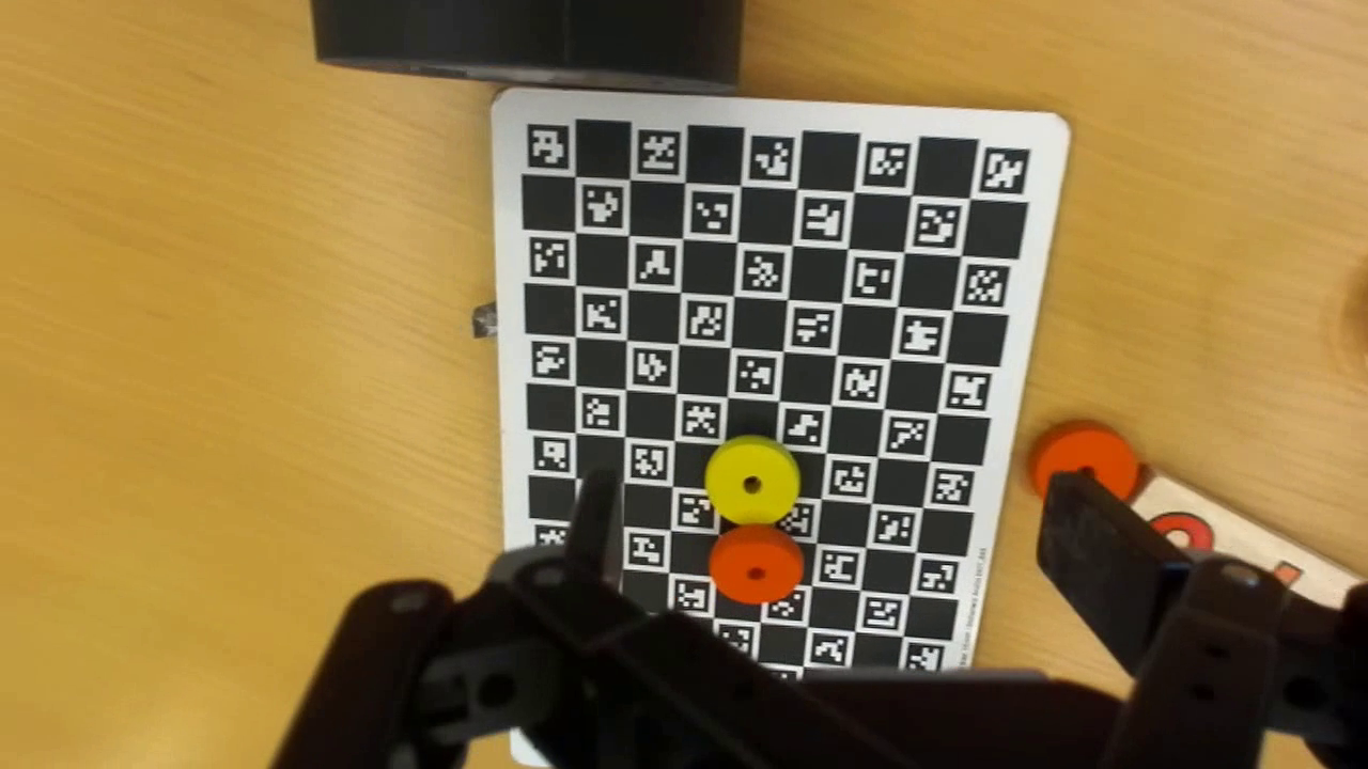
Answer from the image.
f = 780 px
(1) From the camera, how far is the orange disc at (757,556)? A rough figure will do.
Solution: approximately 30 centimetres
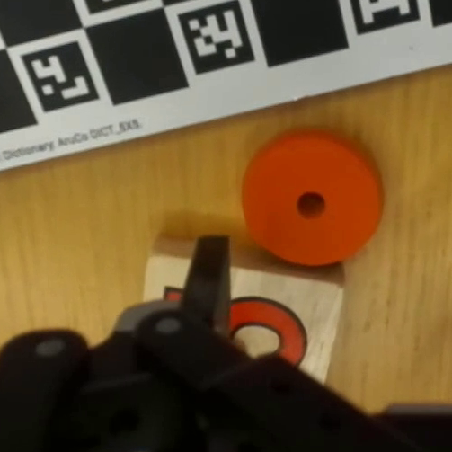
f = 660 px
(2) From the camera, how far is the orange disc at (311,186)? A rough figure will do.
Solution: approximately 17 centimetres
